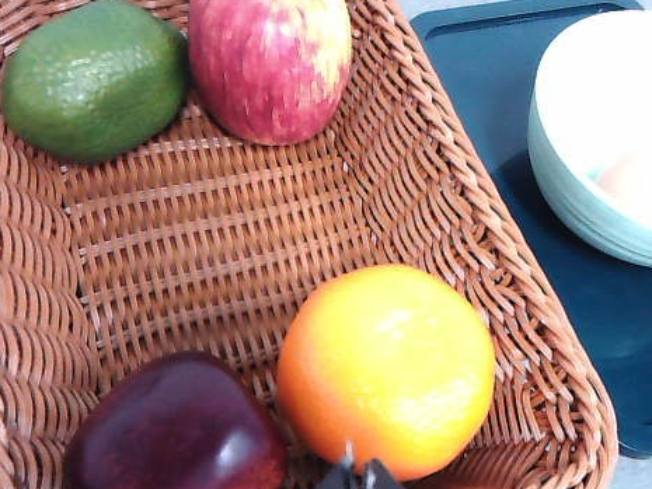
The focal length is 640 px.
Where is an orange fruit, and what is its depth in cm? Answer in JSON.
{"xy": [389, 362], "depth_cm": 20.6}
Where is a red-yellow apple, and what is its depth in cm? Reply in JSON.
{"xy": [269, 51], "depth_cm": 25.3}
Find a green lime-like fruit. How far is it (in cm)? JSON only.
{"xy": [96, 81], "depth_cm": 25.1}
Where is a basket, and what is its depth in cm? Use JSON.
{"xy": [192, 243], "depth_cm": 28.0}
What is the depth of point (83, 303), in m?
0.261
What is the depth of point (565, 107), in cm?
32.4
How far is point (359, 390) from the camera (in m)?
0.203
